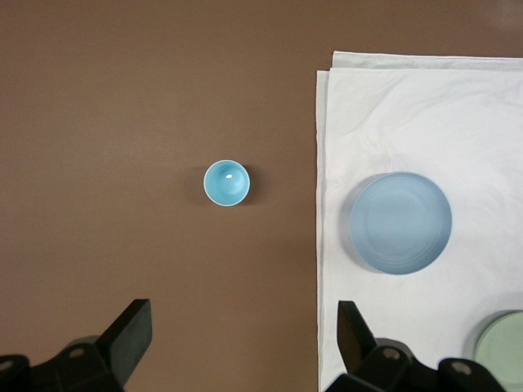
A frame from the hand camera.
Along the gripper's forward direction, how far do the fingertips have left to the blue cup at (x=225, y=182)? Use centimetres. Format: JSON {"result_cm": 43.3}
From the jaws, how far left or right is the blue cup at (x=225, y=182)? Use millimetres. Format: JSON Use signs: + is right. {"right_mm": -61}
